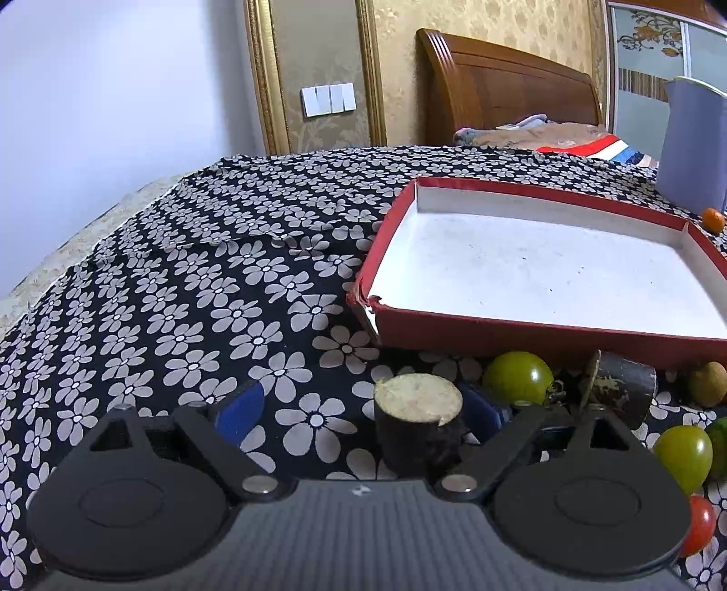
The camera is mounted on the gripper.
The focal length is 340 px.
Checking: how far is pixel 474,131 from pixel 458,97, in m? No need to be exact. 0.14 meters
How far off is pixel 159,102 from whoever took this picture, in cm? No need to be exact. 68 centimeters
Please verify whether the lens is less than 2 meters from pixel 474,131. Yes
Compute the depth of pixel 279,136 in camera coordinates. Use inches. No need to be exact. 33 inches
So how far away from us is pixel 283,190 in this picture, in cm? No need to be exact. 45 centimeters
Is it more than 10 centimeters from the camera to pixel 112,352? Yes
